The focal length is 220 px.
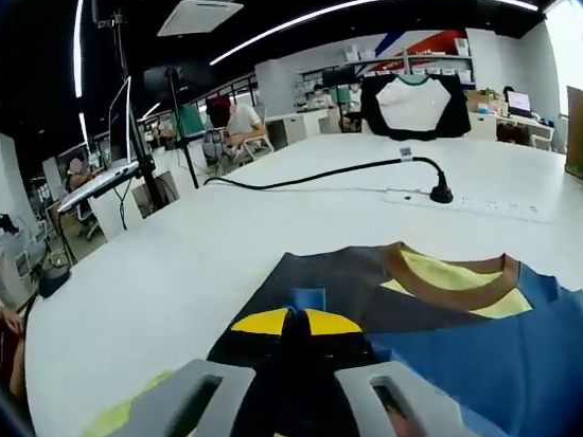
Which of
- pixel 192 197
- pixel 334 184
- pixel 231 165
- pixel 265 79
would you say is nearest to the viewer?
pixel 334 184

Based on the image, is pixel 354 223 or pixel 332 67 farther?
pixel 332 67

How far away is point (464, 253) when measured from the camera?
0.567 ft

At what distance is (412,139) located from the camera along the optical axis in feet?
2.10

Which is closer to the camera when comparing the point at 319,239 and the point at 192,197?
the point at 319,239

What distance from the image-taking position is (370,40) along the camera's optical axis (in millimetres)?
3671

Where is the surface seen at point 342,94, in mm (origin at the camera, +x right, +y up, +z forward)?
(847, 2052, 3221)

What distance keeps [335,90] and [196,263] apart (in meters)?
3.77

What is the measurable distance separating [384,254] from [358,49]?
220.77 inches

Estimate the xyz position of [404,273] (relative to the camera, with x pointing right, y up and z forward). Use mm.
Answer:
(96, -48, 170)

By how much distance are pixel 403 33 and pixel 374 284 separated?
219.22 inches

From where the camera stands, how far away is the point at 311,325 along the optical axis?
0.296 feet

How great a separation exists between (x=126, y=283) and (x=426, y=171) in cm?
53.4

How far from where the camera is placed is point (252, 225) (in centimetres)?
31.1

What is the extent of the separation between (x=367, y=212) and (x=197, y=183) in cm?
174.2

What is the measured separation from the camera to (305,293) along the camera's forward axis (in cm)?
14.2

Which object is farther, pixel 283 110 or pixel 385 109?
pixel 283 110

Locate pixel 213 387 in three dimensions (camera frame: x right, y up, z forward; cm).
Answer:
(-2.4, -5.2, 5.1)

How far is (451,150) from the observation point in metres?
0.47

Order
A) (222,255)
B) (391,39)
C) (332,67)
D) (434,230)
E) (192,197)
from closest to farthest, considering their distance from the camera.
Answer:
(434,230), (222,255), (192,197), (391,39), (332,67)

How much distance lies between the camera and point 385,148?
574mm

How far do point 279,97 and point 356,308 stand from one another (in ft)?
21.63

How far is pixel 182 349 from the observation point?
0.472 feet
